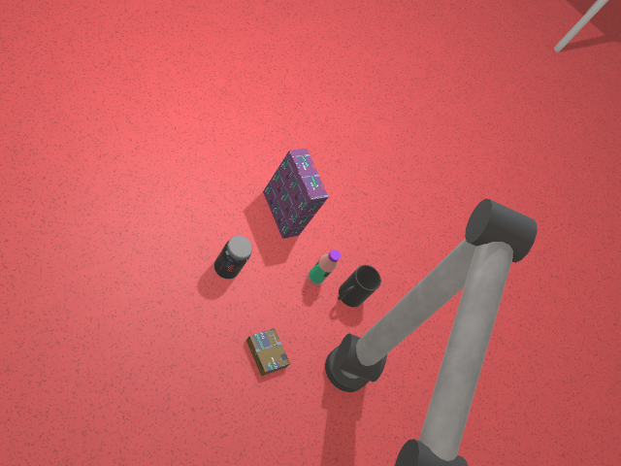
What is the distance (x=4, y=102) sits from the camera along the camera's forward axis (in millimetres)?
1993

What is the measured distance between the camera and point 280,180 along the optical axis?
207.6cm

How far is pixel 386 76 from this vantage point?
2.619m

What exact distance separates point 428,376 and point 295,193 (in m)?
0.610

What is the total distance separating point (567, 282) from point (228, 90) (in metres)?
1.224

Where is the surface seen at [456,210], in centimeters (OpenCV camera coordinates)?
(46.0, -7.2, 243.7)

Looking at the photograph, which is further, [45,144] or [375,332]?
[45,144]

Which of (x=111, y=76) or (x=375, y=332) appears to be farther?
(x=111, y=76)

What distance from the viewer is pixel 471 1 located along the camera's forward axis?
302.8 cm

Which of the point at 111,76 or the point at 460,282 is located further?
the point at 111,76

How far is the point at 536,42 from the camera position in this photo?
120.64 inches

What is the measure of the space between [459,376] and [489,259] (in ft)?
0.726

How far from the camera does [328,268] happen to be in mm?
2010

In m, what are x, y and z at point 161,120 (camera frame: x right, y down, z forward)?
(-0.416, -0.313, 2.160)

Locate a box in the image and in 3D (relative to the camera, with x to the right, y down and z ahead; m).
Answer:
(295, 193), at (-0.039, -0.103, 2.022)

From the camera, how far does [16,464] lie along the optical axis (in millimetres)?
1588

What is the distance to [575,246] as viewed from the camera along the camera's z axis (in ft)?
8.436

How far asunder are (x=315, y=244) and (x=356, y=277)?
192 millimetres
